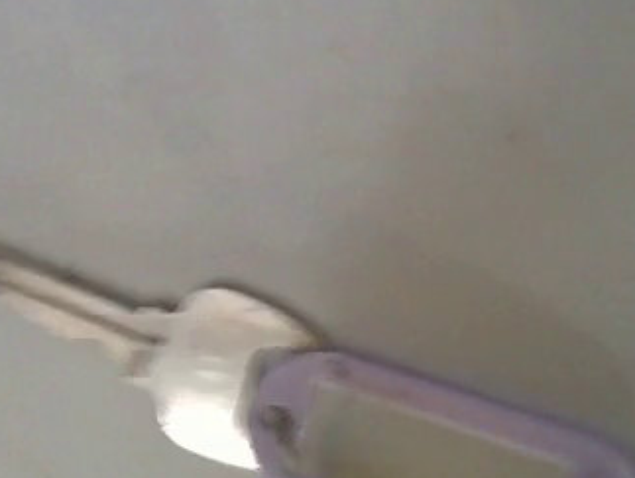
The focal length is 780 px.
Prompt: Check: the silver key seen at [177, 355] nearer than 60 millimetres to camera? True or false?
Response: false

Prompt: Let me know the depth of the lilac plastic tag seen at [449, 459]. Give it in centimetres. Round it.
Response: around 9 centimetres

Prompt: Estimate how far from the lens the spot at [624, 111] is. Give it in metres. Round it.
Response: around 0.07 metres

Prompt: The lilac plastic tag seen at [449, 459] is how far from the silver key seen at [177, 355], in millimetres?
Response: around 37 millimetres

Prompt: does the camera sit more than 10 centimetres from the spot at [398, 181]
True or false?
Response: false

